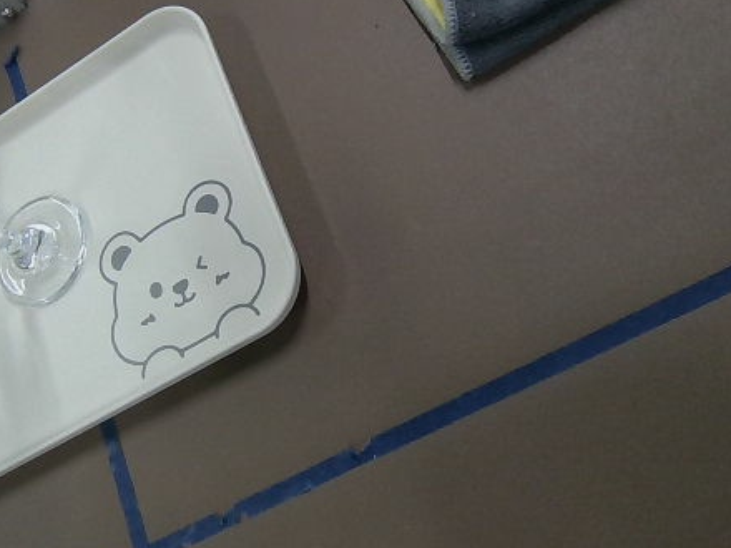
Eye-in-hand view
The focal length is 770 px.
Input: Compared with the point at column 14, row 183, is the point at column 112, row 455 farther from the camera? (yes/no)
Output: no
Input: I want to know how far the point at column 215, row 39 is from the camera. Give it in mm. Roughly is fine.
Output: 461
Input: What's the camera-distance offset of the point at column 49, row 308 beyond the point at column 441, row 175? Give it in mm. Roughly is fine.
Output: 69
